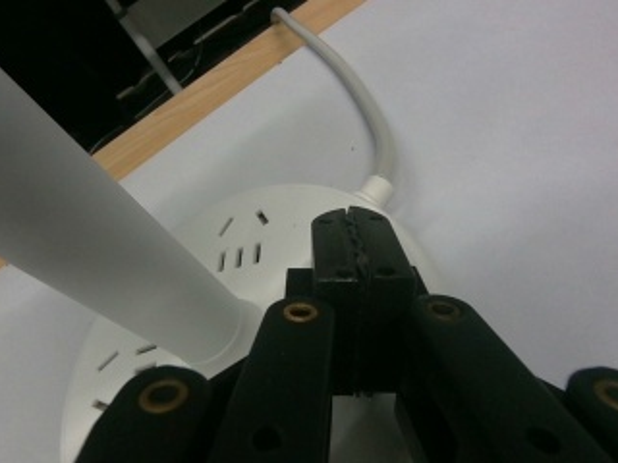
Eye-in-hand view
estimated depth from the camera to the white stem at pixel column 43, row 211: 6 centimetres
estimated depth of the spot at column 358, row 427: 8 centimetres
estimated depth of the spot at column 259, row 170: 20 centimetres
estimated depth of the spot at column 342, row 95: 21 centimetres
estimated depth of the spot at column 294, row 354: 6 centimetres
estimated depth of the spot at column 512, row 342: 11 centimetres
